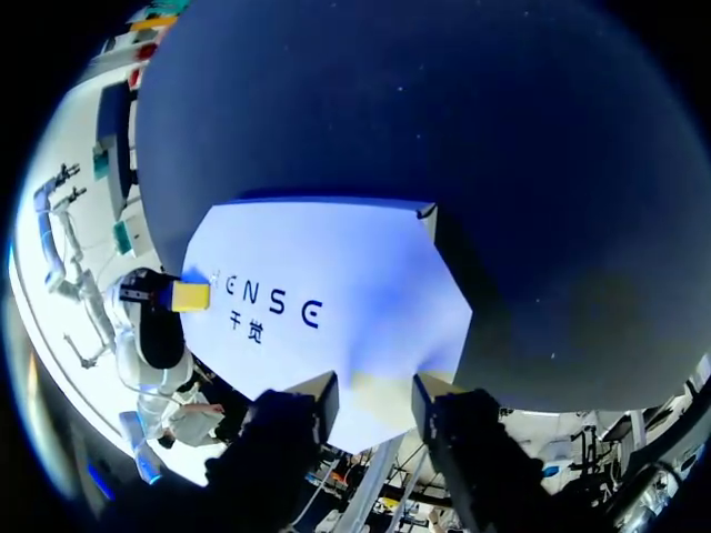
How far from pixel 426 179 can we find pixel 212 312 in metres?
0.19

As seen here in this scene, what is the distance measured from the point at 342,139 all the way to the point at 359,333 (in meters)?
0.13

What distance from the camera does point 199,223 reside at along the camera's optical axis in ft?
0.88

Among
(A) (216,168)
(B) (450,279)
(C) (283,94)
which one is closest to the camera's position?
(B) (450,279)

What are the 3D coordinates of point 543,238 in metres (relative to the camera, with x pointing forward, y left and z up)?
(0.116, -0.110, 0.030)

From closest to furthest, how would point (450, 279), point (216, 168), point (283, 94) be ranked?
point (450, 279)
point (283, 94)
point (216, 168)

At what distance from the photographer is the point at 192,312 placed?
0.578 ft

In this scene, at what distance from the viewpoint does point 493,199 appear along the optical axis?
0.396ft

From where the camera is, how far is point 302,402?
0.07m

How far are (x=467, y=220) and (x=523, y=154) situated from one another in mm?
58

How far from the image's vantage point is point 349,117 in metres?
0.13

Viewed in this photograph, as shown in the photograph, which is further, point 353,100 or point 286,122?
point 286,122

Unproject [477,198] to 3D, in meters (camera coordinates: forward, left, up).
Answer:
(0.125, -0.064, 0.053)

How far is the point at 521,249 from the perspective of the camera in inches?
5.00

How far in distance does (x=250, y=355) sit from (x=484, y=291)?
175mm

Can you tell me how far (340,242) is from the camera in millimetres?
128

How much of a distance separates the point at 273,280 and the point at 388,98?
0.14 metres

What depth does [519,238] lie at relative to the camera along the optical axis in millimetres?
125

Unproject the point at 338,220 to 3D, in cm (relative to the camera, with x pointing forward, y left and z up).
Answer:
(12.9, 1.9, 3.7)

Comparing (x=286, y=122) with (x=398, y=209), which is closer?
(x=398, y=209)

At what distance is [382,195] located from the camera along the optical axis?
15.0 centimetres
